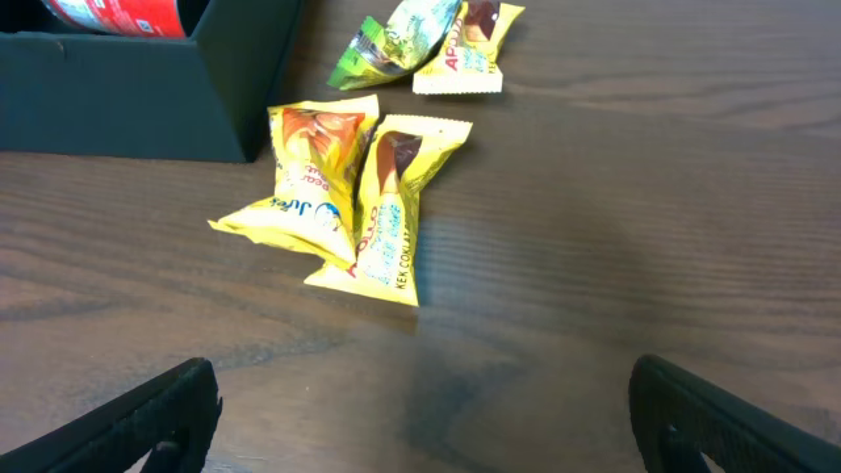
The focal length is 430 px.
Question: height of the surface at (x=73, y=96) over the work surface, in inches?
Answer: Its height is 1.7 inches.

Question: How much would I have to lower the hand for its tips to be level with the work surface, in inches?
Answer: I'd estimate 3.6 inches.

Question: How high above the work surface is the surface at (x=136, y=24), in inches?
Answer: Its height is 2.6 inches.

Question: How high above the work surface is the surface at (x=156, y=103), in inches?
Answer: It's 1.7 inches up.

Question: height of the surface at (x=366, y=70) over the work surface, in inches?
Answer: Its height is 0.7 inches.

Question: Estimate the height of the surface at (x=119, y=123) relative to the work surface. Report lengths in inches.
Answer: Its height is 1.1 inches.

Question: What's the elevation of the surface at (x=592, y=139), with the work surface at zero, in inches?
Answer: Its height is 0.0 inches.

